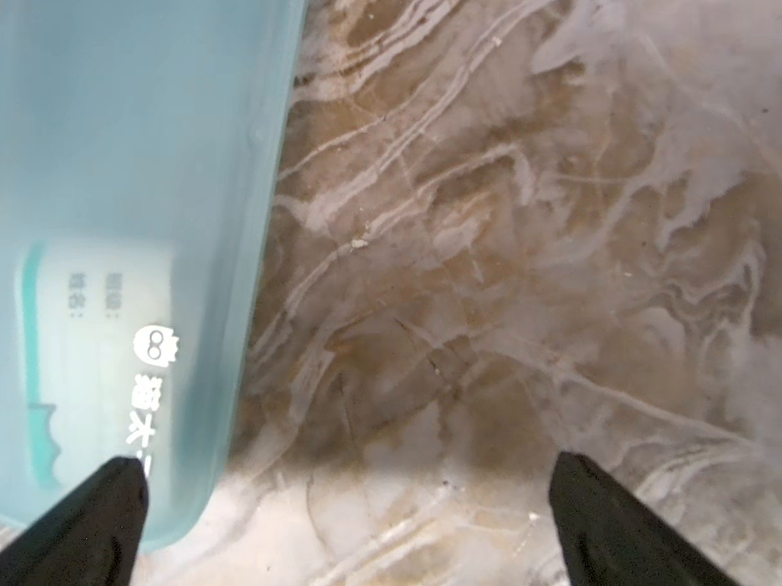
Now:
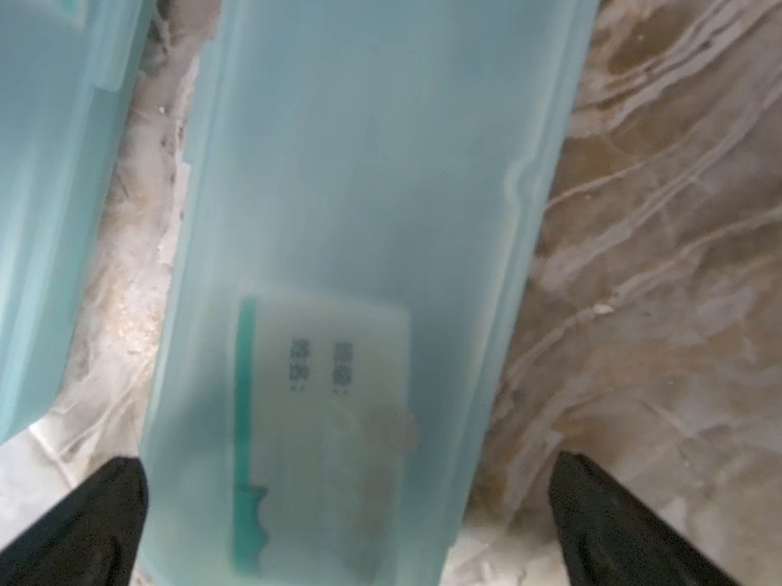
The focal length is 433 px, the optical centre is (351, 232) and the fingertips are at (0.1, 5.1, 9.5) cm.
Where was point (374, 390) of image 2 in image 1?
[141, 311]
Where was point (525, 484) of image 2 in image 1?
[307, 399]
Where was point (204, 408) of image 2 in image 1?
out of view
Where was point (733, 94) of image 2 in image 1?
[447, 59]
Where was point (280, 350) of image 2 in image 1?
[60, 284]
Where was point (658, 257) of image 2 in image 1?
[400, 197]
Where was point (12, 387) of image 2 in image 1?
out of view
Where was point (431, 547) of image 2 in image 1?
[201, 447]
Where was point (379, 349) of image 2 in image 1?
[143, 276]
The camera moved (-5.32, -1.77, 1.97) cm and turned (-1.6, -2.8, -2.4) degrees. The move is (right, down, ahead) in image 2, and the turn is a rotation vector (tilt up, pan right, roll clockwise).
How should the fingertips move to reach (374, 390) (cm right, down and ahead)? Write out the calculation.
Same point in image 1: (141, 311)
Lens distortion: small
With the camera's turn undone = (141, 311) rotated by (1.6, 2.8, 2.4) degrees = (165, 289)
Shift in x = 165 - 374 = -209 px
Pixels from centre = 165 - 351 = -186 px
Depth = (focal length * move right - pixels from centre * move ahead) / shift = (433 * (-5.32) - (-186) * 1.97) / (-209) = (-2303.56 - (-366.42)) / (-209) = -1937.14 / (-209) = 9.3 cm
Right of the camera ~ 0.5 cm
Down from the camera ~ 3.1 cm
From the fingertips = (right, down, depth) - fingertips = (0.5, 3.1, 9.3) - (0.1, 5.1, 9.5) = (0.4, -2.0, -0.2) cm
Between the fingers? no
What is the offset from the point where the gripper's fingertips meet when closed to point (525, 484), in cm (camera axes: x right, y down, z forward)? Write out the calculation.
Same point in image 1: (307, 399)
Lens distortion: small
With the camera's turn undone = (307, 399) rotated by (1.6, 2.8, 2.4) degrees = (322, 383)
Shift in x = 322 - 525 = -203 px
Pixels from centre = 322 - 351 = -29 px
Depth = (focal length * move right - pixels from centre * move ahead) / shift = (433 * (-5.32) - (-29) * 1.97) / (-203) = (-2303.56 - (-57.13)) / (-203) = -2246.43 / (-203) = 11.1 cm
Right of the camera ~ 4.4 cm
Down from the camera ~ 6.1 cm
From the fingertips = (right, down, depth) - fingertips = (4.4, 6.1, 11.1) - (0.1, 5.1, 9.5) = (4.3, 1.0, 1.6) cm
Between the fingers? maybe
